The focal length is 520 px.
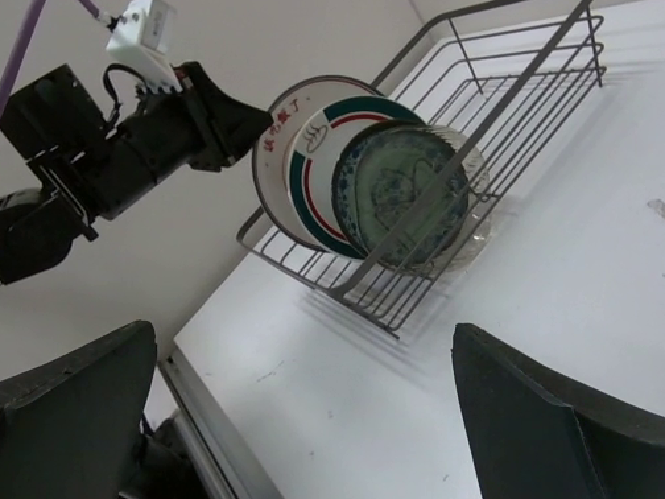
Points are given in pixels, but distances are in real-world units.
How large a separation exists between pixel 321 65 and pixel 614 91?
459 mm

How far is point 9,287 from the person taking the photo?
0.703 metres

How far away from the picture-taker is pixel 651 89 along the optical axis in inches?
20.67

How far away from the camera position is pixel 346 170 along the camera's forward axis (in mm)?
514

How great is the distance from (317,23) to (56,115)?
1.822 feet

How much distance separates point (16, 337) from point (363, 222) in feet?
1.787

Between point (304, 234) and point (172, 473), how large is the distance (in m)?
0.287

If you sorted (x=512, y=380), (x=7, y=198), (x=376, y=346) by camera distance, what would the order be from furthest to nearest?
(x=376, y=346)
(x=7, y=198)
(x=512, y=380)

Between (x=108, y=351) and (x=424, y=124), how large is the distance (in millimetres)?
460

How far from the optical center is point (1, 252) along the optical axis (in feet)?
1.271

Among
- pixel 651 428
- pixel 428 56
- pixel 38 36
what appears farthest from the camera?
pixel 428 56

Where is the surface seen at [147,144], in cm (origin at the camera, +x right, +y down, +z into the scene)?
(-15.4, -8.7, 42.8)

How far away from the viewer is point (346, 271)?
0.630 m

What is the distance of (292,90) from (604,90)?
33.8cm

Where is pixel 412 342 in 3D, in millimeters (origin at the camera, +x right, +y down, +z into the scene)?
(75, 88, 490)

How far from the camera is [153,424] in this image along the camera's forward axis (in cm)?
66.4

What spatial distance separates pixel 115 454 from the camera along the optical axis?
0.118 metres

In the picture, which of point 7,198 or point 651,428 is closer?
point 651,428

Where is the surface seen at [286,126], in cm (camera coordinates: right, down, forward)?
(-4.9, -13.3, 56.2)

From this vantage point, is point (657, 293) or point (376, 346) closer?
point (657, 293)

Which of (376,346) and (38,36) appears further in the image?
(38,36)

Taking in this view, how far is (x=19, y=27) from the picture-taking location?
645mm

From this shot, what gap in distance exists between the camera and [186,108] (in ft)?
1.445
